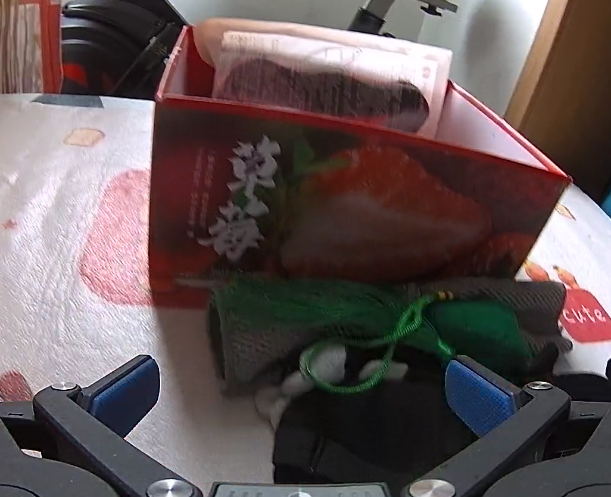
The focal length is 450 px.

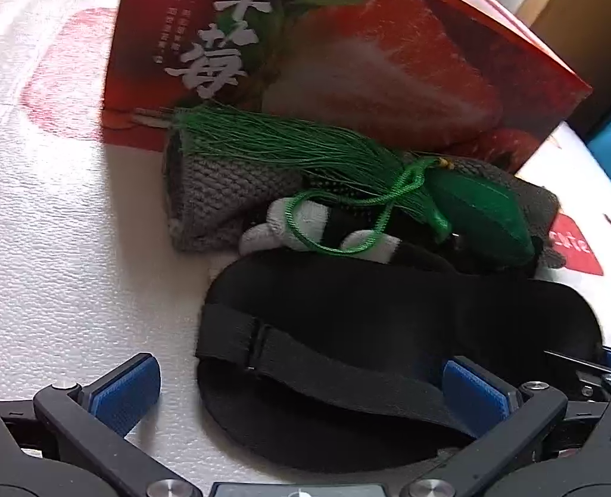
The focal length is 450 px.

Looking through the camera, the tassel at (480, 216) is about 20.4 centimeters away.
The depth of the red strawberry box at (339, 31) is 20.8 centimeters.
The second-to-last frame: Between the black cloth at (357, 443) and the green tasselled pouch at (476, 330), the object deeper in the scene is the green tasselled pouch.
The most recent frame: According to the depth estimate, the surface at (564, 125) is 65.5 centimeters from the camera.
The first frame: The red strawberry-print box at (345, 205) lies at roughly 27.8 centimeters from the camera.
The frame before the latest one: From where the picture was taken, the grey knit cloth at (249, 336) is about 22.5 centimeters away.
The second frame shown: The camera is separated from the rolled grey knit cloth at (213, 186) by 17.4 centimeters.
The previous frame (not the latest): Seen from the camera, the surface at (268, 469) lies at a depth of 20.4 centimeters.
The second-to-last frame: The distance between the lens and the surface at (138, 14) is 78.5 centimeters.
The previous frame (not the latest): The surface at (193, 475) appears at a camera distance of 19.1 centimeters.
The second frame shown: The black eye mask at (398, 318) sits 18.4 centimeters from the camera.
